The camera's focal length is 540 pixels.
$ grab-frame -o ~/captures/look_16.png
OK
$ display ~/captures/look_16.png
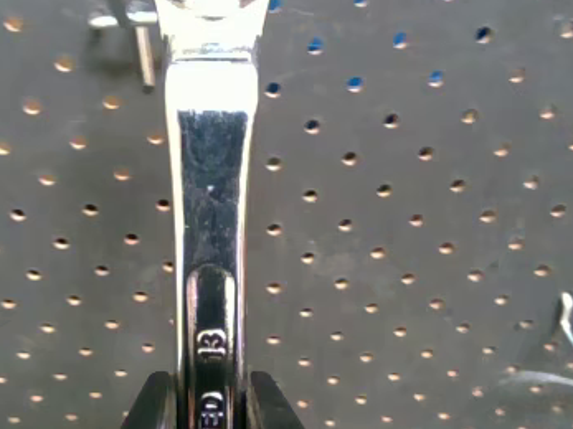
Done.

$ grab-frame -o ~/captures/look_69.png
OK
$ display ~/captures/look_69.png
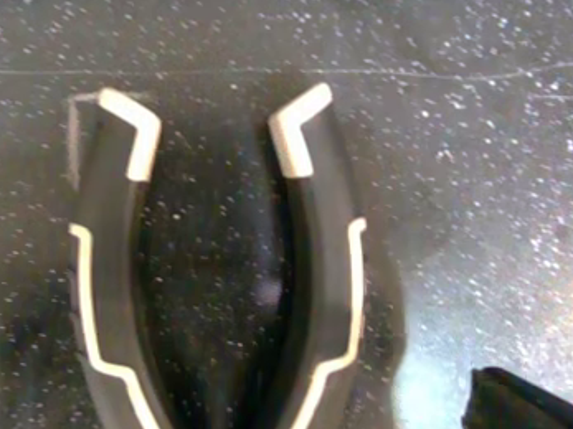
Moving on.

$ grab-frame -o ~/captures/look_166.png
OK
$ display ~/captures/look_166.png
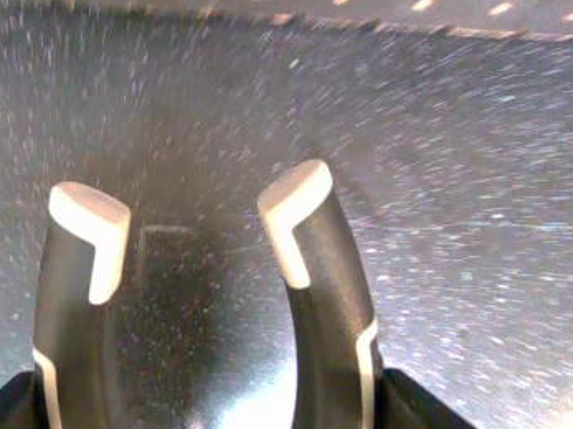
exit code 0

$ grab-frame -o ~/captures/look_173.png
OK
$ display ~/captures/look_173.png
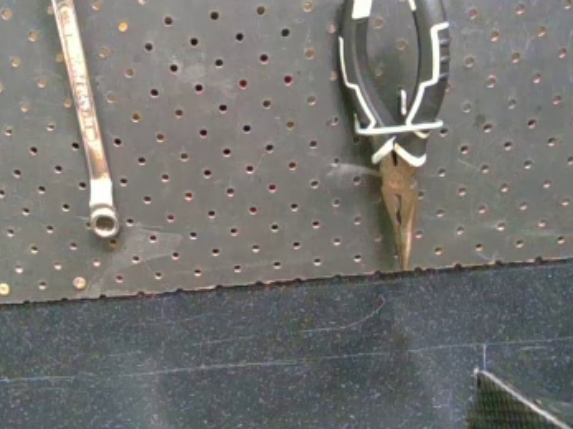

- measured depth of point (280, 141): 32.6 cm.
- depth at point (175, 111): 31.1 cm.
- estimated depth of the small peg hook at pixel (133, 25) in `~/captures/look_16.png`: 15.4 cm.
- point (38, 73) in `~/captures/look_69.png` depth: 10.3 cm.
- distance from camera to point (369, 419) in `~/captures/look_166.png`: 8.2 cm.
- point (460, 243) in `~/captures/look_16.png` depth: 21.3 cm.
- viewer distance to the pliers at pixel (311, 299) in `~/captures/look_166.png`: 9.0 cm.
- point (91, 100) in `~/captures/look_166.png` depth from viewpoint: 16.5 cm.
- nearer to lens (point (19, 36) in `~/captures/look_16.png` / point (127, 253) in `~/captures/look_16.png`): Point (19, 36) in `~/captures/look_16.png`.
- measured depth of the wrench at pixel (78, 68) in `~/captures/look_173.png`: 28.0 cm.
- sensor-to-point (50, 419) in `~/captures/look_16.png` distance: 22.7 cm.
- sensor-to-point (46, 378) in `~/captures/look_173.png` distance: 28.7 cm.
